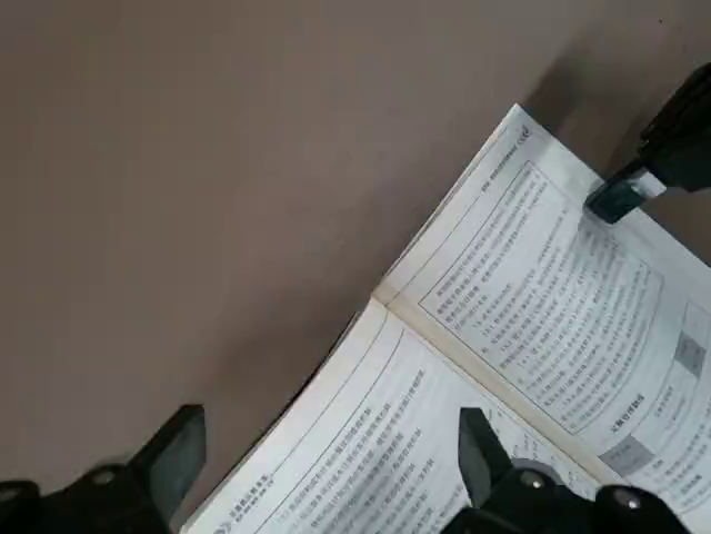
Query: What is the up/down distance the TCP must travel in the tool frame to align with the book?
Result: Up by 0.015 metres
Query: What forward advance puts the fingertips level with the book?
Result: About 0.092 metres
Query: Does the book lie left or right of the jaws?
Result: Right
